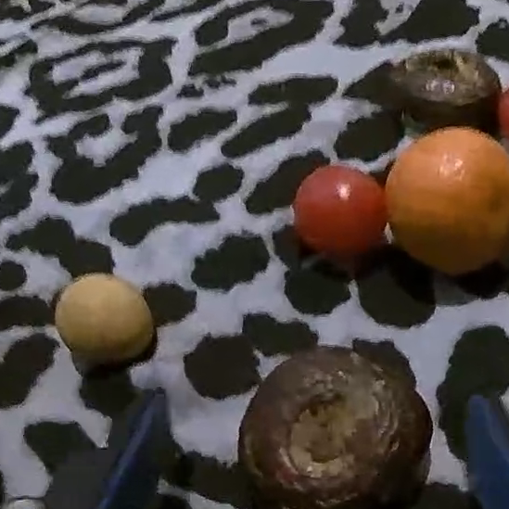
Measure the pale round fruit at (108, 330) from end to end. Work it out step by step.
Real size ~ 2.7 cm
Edge pixels: (84, 275), (123, 365)
Size in the image = sqrt((123 - 84)**2 + (365 - 275)**2) = 98 px
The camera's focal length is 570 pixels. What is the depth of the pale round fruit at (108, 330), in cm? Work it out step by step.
Distance from the camera = focal length * real size / size in the image = 570 * 2.7 / 98 = 15.7 cm
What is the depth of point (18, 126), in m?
0.250
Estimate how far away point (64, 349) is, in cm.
16.0
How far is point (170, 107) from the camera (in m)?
0.231
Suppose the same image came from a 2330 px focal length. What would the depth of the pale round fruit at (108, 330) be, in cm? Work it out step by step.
Distance from the camera = focal length * real size / size in the image = 2330 * 2.7 / 98 = 64.2 cm
